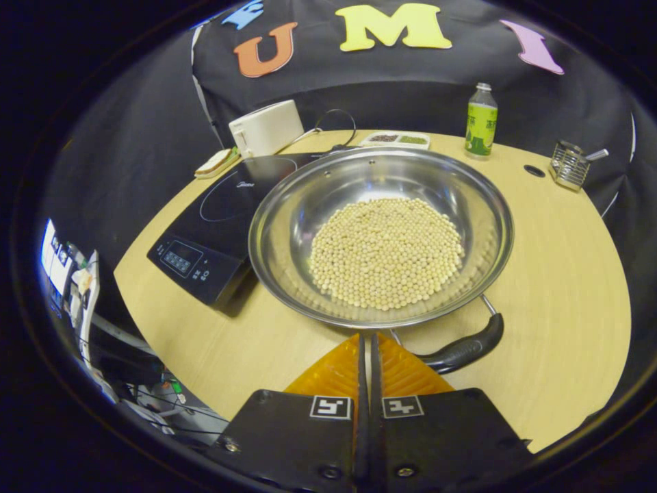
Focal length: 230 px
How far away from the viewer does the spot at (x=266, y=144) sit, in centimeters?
52.8
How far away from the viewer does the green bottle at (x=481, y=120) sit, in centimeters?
28.5
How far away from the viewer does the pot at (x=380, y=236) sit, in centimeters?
25.1
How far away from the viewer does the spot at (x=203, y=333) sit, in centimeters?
23.8
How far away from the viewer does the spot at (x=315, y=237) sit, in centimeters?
27.1
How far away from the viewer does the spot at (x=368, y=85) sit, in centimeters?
51.4
